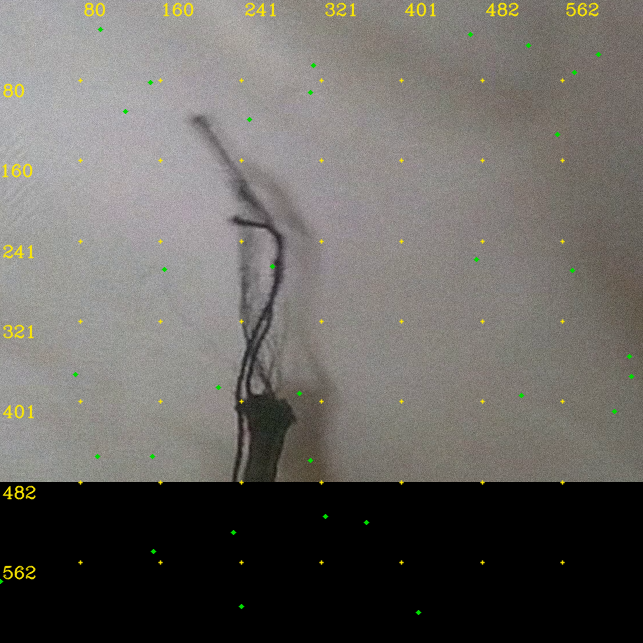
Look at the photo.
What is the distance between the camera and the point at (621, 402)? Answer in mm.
109 millimetres
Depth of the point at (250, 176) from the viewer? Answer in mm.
112 millimetres
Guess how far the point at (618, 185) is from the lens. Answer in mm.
118 millimetres
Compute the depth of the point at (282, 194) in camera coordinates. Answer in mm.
113 millimetres
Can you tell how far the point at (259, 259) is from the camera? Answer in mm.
110 millimetres
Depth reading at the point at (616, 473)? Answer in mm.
107 millimetres
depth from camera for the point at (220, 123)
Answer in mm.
113 millimetres
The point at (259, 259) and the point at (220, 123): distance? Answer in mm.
18 millimetres
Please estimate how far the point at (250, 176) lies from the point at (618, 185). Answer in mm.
47 millimetres
